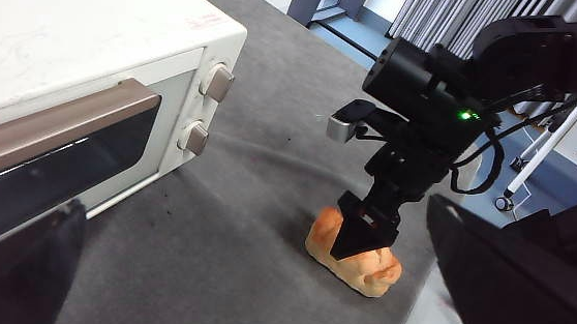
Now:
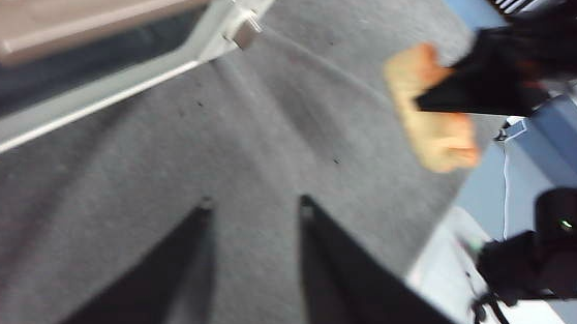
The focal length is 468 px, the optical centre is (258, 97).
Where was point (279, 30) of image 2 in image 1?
[238, 136]
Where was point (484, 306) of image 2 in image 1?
out of view
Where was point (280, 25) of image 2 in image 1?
[238, 131]
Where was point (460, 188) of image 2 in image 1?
hidden
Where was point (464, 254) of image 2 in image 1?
[451, 310]
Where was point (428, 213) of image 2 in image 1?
[408, 280]
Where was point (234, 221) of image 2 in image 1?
[211, 315]
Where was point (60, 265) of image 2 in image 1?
out of view
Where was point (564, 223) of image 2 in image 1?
hidden
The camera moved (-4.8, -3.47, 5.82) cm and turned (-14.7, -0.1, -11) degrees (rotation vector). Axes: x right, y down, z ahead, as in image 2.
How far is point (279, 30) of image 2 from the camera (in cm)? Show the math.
Match in image 1: (238, 136)
Lens distortion: small
Corrected for the turn = (238, 136) rotated by (14.7, 0.1, 11) degrees = (243, 11)
Disparity in x = 243 - 279 = -36 px
Pixels from centre = 243 - 258 = -15 px
Depth = (focal length * move right - pixels from centre * move ahead) / disparity = (468 * (-4.8) - (-15) * 5.82) / (-36) = (-2246.4 - (-87.3)) / (-36) = -2159.1 / (-36) = 60.0 cm
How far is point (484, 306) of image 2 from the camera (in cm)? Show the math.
Match in image 1: out of view, so can't triangulate
Depth by eye: about 50.3 cm
